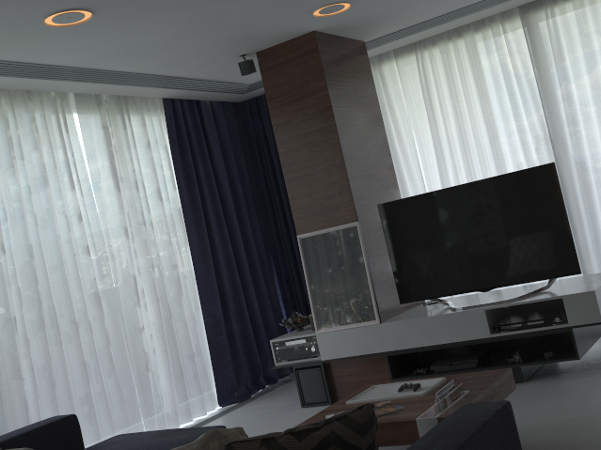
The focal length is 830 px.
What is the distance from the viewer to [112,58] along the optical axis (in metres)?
5.24

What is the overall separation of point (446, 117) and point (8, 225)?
354cm

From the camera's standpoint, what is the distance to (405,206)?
561 centimetres

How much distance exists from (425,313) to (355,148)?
1.24 meters

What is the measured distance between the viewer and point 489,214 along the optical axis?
17.5 feet

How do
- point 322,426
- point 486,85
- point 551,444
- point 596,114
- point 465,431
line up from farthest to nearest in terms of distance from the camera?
1. point 486,85
2. point 596,114
3. point 551,444
4. point 465,431
5. point 322,426

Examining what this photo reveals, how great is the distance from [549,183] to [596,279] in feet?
2.41

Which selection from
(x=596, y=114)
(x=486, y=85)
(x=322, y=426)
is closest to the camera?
(x=322, y=426)

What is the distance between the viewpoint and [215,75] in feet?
20.9

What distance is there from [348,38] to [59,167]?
2.28 metres

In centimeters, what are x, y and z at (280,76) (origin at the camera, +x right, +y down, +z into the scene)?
(-14, -105, 584)

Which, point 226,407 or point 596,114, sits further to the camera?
point 226,407

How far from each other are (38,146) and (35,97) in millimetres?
382

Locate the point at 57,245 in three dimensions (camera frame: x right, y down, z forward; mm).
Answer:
(-1616, 137, 5525)

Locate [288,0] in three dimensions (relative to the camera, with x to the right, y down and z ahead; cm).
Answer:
(-7, -132, 484)

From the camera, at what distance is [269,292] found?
7.57m

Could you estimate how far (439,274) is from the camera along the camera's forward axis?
5539 millimetres

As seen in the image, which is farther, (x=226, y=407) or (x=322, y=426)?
(x=226, y=407)

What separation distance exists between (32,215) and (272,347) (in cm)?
194

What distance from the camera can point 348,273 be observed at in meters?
5.69

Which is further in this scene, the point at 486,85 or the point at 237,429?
the point at 486,85

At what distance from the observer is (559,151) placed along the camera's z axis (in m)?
6.36

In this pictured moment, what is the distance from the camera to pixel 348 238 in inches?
224
